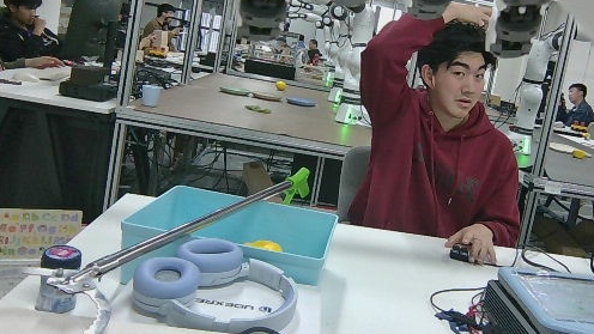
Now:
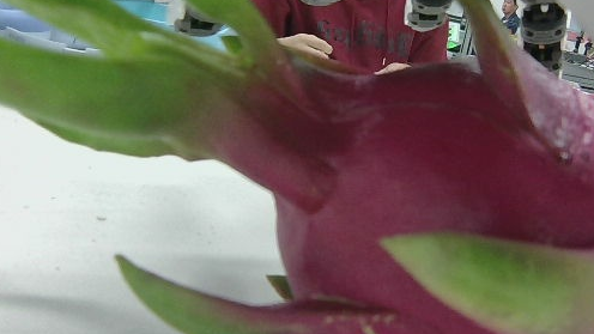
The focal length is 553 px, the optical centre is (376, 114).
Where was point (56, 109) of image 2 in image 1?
out of view
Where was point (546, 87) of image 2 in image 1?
out of view
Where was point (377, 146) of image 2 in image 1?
out of view
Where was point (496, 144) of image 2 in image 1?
out of view
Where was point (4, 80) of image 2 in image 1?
out of view
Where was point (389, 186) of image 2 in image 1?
out of view
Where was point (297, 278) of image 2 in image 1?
out of view
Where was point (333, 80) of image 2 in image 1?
out of view
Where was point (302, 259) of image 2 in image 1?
out of view
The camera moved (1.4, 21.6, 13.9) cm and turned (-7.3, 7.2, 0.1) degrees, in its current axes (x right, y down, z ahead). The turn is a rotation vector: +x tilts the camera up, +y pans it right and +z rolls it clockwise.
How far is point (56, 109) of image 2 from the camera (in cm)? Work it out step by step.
Match in image 1: out of view, so can't triangulate
Depth ~ 8.6 cm
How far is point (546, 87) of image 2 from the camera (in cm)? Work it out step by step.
Match in image 1: out of view, so can't triangulate
Depth ~ 10.3 cm
